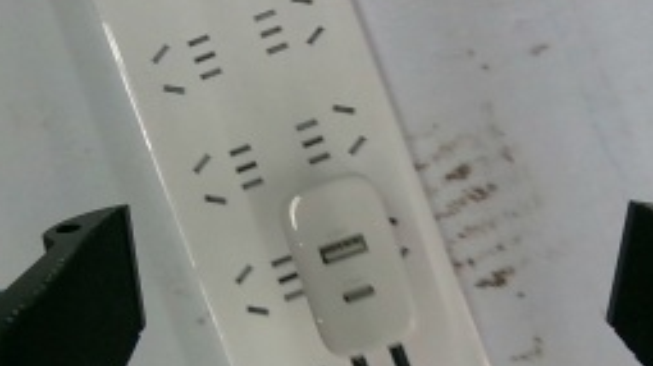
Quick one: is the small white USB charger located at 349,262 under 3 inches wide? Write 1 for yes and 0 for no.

1

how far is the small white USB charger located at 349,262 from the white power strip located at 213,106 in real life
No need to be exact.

3 inches

